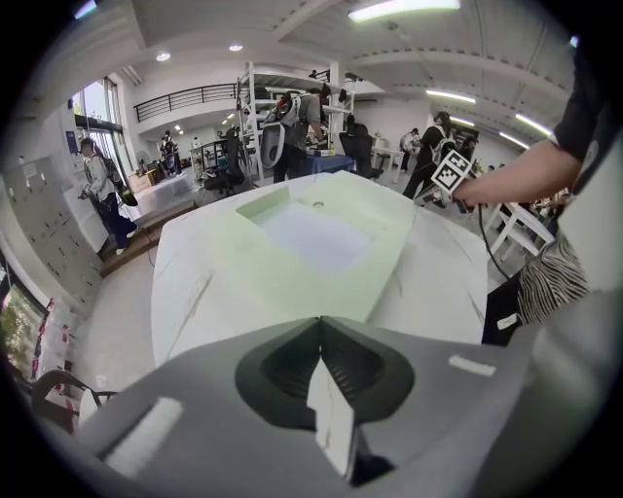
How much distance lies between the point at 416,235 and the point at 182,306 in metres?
0.46

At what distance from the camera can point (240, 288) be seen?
200 mm

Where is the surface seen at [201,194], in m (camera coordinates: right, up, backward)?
(-1.855, 0.901, -2.028)

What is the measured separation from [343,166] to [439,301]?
224.8 cm

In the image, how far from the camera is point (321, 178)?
2.025 ft

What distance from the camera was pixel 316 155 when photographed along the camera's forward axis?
1741mm

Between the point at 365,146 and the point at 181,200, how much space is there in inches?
115.02

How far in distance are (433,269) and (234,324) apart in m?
0.33

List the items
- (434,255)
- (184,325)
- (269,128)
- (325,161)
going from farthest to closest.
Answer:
(325,161) → (269,128) → (434,255) → (184,325)

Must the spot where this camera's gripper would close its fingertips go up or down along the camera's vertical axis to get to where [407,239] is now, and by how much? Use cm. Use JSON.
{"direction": "up", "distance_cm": 7.1}

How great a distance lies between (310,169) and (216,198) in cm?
162.3

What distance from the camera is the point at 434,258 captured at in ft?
0.80

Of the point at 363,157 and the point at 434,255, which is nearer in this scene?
the point at 434,255

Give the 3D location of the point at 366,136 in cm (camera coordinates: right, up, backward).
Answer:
(65.9, 137.4, -149.3)

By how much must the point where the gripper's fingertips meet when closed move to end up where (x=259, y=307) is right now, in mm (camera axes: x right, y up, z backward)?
(-78, -26, -68)

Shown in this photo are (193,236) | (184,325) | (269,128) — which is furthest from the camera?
(269,128)

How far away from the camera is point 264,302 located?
0.19 metres

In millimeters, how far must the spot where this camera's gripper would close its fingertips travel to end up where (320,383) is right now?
83

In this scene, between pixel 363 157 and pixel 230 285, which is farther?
pixel 363 157

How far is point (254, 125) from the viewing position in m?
1.53

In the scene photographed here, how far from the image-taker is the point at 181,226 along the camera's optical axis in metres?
0.33

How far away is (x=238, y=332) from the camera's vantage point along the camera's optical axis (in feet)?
0.50

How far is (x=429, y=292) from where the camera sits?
0.19 meters

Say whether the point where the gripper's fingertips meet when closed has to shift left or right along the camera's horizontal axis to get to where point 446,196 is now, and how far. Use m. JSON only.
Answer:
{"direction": "right", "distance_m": 0.376}

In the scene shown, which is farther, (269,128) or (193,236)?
(269,128)

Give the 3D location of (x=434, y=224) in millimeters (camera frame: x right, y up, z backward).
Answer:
(337, 66, -335)
